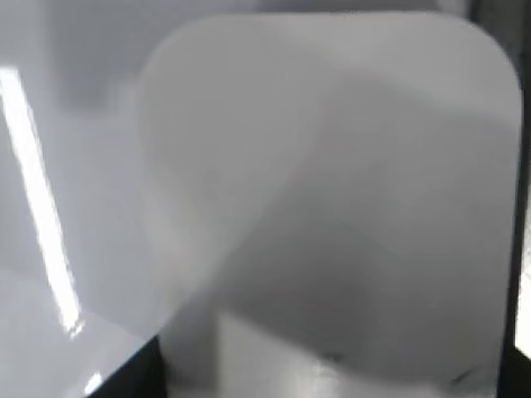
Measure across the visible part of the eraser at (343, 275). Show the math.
Physical size: about 5.6 cm
Edge pixels: (181, 275), (509, 275)
Size in the image = 509 - 181 = 328 px
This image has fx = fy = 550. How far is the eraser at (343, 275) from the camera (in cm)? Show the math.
Distance from the camera = focal length * physical size / size in the image = 550 * 5.6 / 328 = 9.4 cm
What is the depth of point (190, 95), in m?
0.090
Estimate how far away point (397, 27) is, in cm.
8.5
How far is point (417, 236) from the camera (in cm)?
9.2
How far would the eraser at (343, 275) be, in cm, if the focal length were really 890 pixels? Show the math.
Distance from the camera = focal length * physical size / size in the image = 890 * 5.6 / 328 = 15.2 cm
